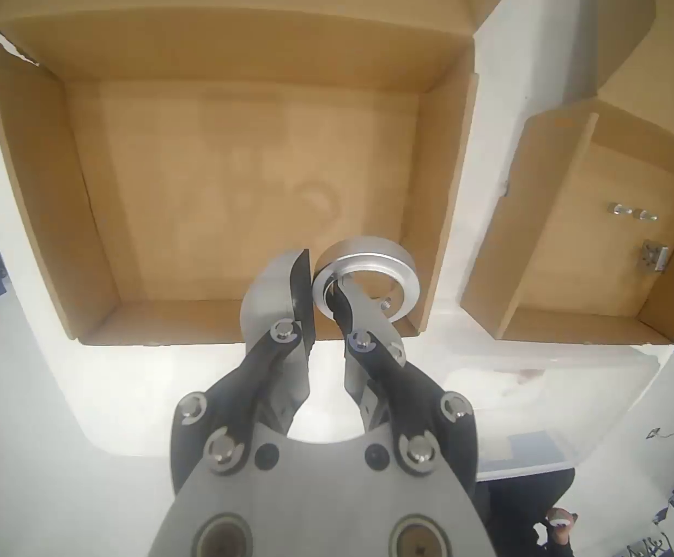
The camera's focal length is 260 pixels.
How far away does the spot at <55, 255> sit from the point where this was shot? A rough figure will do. 0.18 meters.
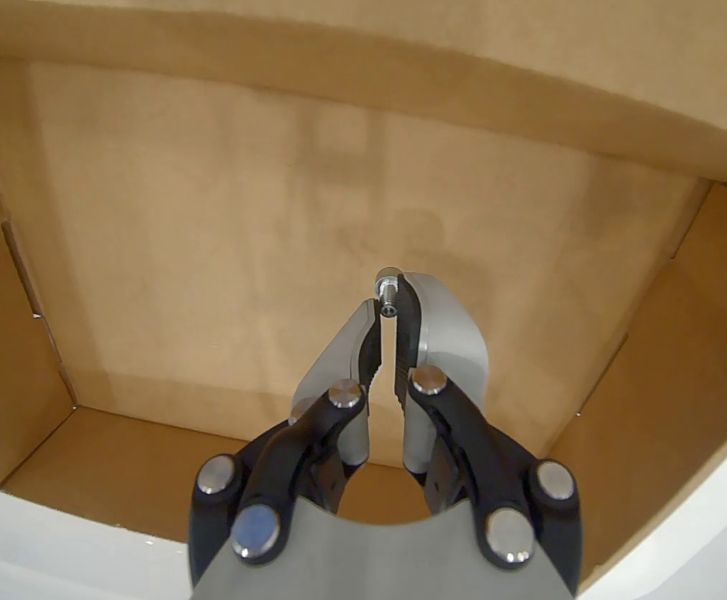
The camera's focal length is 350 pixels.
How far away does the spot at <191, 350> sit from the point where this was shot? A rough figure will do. 0.19 meters.
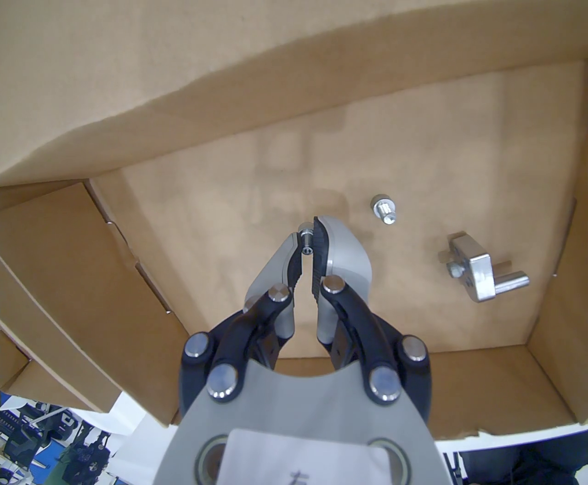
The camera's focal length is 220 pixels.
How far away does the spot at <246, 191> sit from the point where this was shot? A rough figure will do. 0.14 meters.
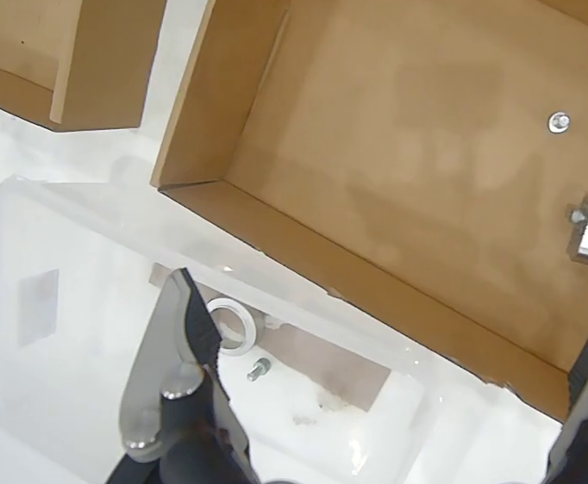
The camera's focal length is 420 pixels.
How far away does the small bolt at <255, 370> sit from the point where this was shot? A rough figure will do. 0.36 meters.
